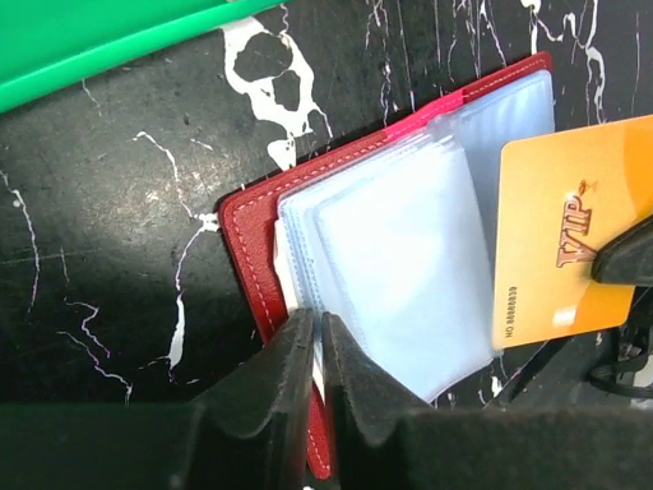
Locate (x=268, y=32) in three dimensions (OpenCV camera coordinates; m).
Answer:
(-0.015, -0.054, 0.128)

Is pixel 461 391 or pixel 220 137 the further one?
pixel 461 391

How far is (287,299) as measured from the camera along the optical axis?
141 mm

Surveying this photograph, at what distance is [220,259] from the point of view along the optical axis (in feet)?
0.43

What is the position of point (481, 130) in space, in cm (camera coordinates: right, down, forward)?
(5.5, -4.0, 17.9)

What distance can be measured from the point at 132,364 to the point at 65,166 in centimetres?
4.9

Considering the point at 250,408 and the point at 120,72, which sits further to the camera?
the point at 120,72

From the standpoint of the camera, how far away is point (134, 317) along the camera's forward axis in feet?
0.39

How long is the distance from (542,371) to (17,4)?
298 millimetres

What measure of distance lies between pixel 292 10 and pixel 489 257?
11.2 cm

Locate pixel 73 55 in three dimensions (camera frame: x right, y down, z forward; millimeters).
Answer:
(-37, -27, 72)

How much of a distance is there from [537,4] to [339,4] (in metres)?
0.10

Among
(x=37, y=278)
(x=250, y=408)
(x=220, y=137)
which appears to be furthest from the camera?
(x=220, y=137)

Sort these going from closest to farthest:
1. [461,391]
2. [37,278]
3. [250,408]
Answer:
[250,408]
[37,278]
[461,391]

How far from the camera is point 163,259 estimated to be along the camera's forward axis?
12.1 cm

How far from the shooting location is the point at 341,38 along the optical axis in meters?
0.14

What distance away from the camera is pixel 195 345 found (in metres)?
0.13

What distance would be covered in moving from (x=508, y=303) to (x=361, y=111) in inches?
3.40

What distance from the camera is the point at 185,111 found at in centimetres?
11.8

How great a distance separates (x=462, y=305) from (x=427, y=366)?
2.6 cm

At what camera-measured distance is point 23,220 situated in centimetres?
10.0

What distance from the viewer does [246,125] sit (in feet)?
0.42

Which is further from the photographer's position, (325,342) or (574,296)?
(574,296)
